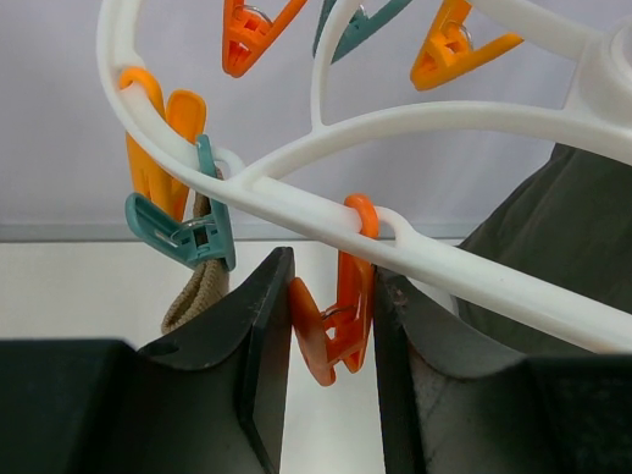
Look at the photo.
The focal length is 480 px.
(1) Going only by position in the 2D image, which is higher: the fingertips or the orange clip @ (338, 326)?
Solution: In the 2D image, the fingertips appear higher than the orange clip @ (338, 326).
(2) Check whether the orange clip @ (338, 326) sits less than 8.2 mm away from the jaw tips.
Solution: no
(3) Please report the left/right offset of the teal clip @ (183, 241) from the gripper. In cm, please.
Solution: Should be 4.6 cm left.
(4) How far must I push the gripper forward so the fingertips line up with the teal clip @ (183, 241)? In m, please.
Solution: Around 0.005 m to go.
